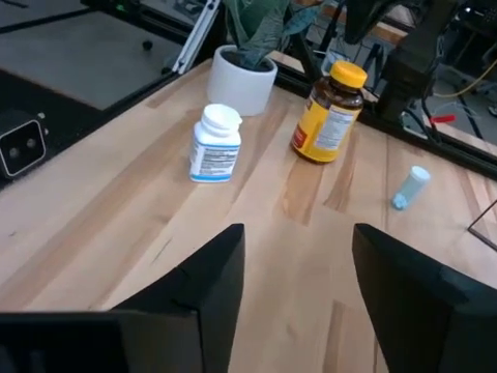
gripper has to go right for the white cap located at <221, 115>? Return a boolean.
=> False
The white bottle located at <216, 136>, left of the hand or right of it?
=> left
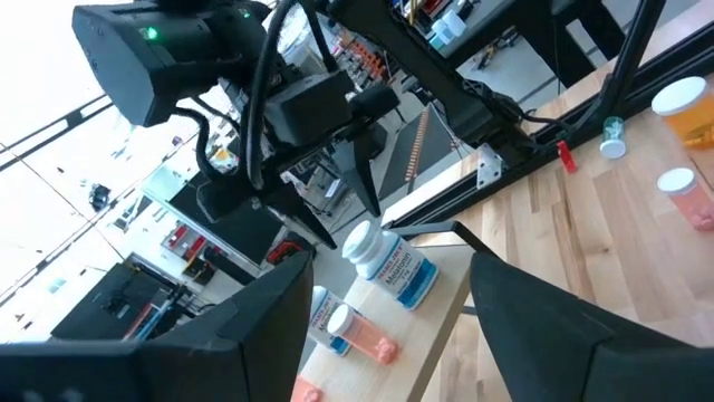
gripper has to go right for the white cap located at <681, 95>? Return a boolean.
=> True
